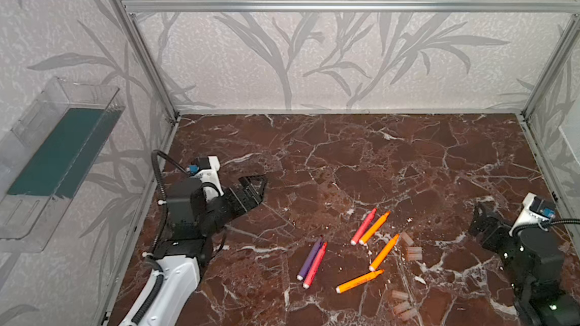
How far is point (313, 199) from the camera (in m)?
1.029
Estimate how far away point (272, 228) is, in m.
0.976
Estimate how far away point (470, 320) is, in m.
0.830
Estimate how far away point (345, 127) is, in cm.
120.4
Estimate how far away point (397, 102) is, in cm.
126.5
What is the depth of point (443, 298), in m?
0.862
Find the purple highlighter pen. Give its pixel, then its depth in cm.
(315, 247), 93.4 cm
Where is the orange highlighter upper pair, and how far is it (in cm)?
(363, 240), 94.1 cm
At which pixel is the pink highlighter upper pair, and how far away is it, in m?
(373, 212), 0.999 m
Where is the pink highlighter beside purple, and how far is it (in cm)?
(321, 255), 91.6 cm
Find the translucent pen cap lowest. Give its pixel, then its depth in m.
(403, 308), 0.841 m
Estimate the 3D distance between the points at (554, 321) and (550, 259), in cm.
9.2
